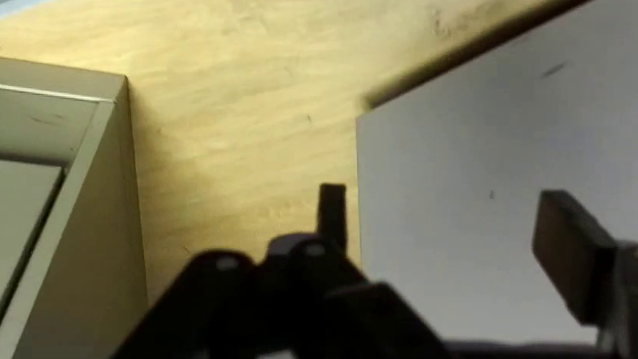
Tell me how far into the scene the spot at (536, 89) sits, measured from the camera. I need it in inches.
Looks like 16in.
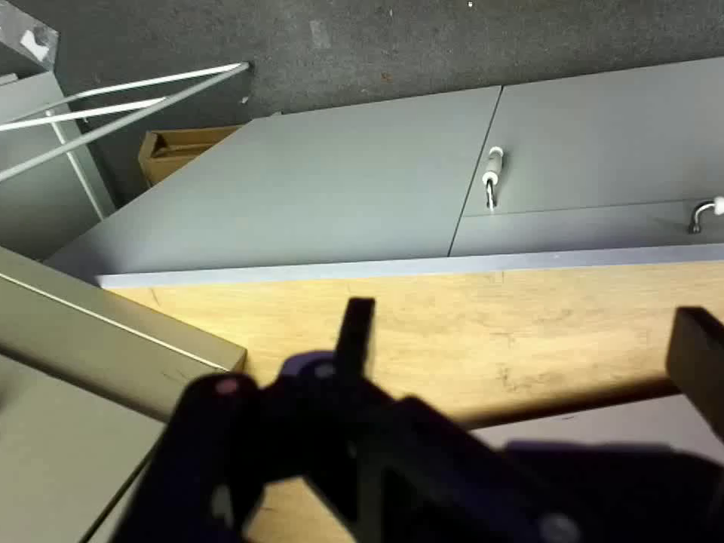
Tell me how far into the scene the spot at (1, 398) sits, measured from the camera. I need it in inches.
Looks like 22in.
